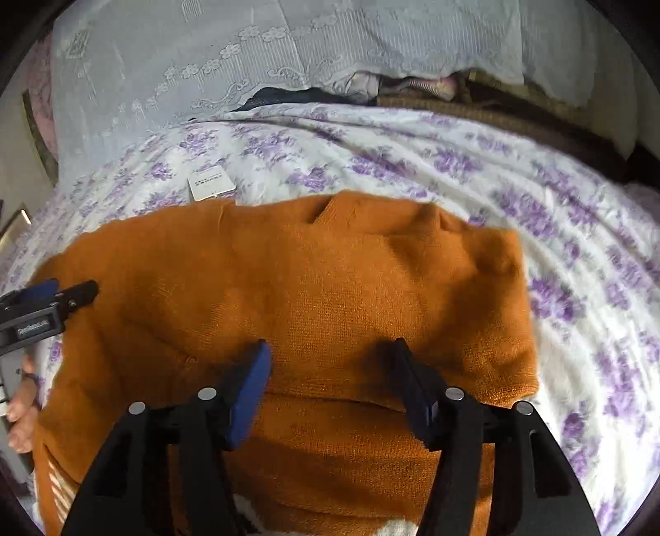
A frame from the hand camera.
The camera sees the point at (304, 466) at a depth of 0.083 meters.
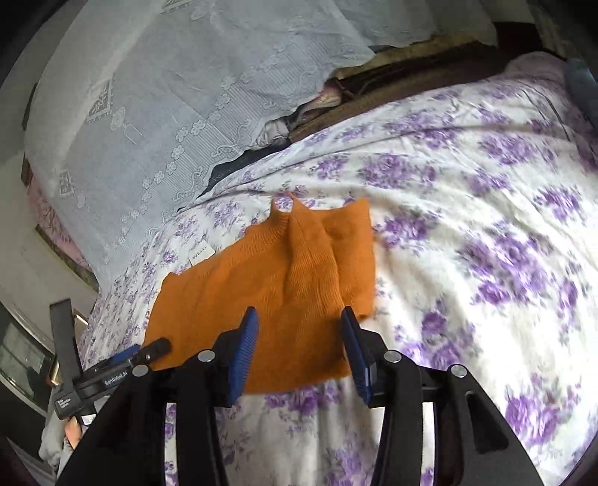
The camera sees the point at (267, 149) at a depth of 0.602 meters.
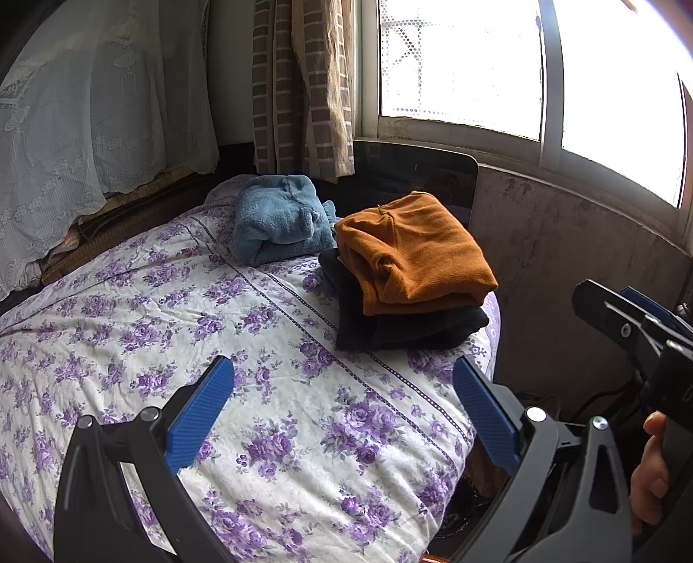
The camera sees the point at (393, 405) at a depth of 0.230 meters.
